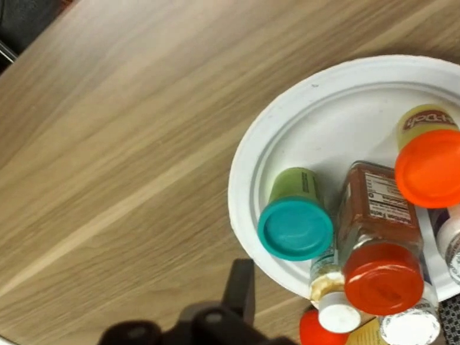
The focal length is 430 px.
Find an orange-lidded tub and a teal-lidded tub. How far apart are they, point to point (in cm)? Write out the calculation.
Orange-lidded tub: pixel (440, 168), depth ≈ 25.3 cm
Teal-lidded tub: pixel (295, 228), depth ≈ 29.2 cm
Gap across the image ≈ 9.2 cm
Depth gap = 29.2 − 25.3 = 3.9 cm
Straight-line distance = √(gap across the image² + depth gap²) = √(9.2² + 3.9²) = 10.0 cm
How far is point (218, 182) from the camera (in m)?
0.337
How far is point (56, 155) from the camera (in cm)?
33.5
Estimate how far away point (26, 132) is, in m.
0.326
